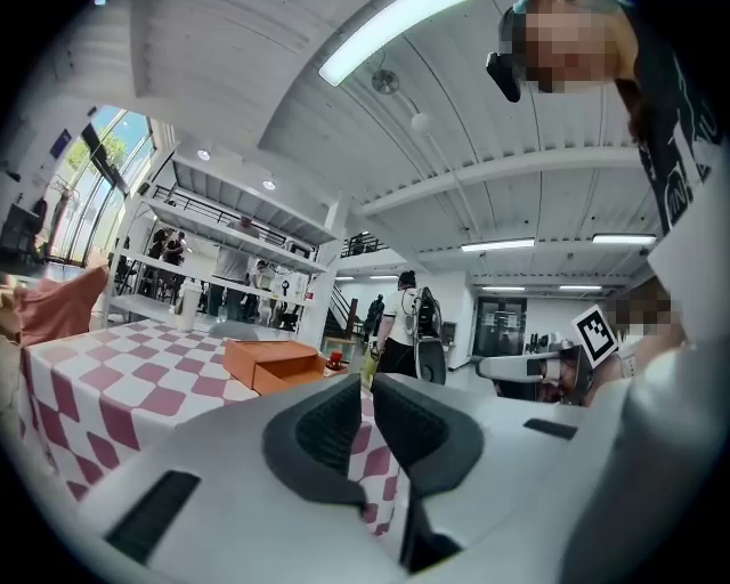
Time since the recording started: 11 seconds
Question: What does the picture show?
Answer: A gripper with dark jaws is in front of a table with a checkered cloth and an orange box, in a large white room with shelving and several people.

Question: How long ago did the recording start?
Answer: The recording started 11 seconds ago.

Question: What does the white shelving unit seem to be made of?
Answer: It seems to be made of metal.

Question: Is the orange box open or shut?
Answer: Open

Question: Need the closer of the surface at <477, 201> and the box at pixel <270, 363> to the camera.
Answer: box at pixel <270, 363>

